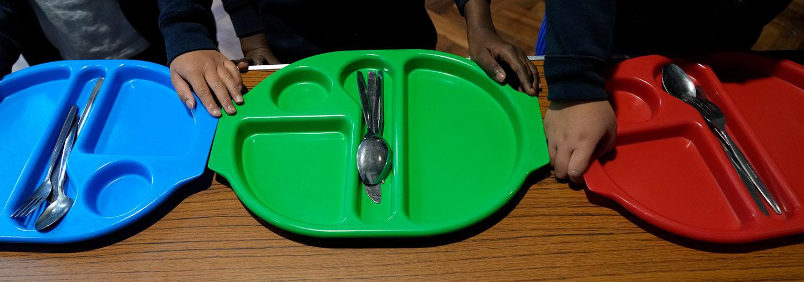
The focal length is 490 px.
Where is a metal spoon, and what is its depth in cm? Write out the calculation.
Position in the image: (718, 128)
Opposite edges: (667, 65), (778, 213)
Apparent span = √((778 − 667)² + (213 − 65)²) = 185 px
Actual span ≈ 19.9 cm
Depth = focal length × actual span ÷ apparent span = 490 × 19.9 ÷ 185 = 52.7 cm
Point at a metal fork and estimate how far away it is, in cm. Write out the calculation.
Position in the image: (732, 147)
Opposite edges: (695, 88), (781, 213)
Apparent span = √((781 − 695)² + (213 − 88)²) = 152 px
Actual span ≈ 16.3 cm
Depth = focal length × actual span ÷ apparent span = 490 × 16.3 ÷ 152 = 52.5 cm
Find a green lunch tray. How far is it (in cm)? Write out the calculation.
Position in the image: (421, 131)
Opposite edges: (211, 153), (544, 139)
Apparent span = √((544 − 211)² + (153 − 139)²) = 333 px
Actual span ≈ 36.3 cm
Depth = focal length × actual span ÷ apparent span = 490 × 36.3 ÷ 333 = 53.4 cm
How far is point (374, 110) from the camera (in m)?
0.549
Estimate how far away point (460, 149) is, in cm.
53.1
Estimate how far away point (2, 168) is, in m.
0.523
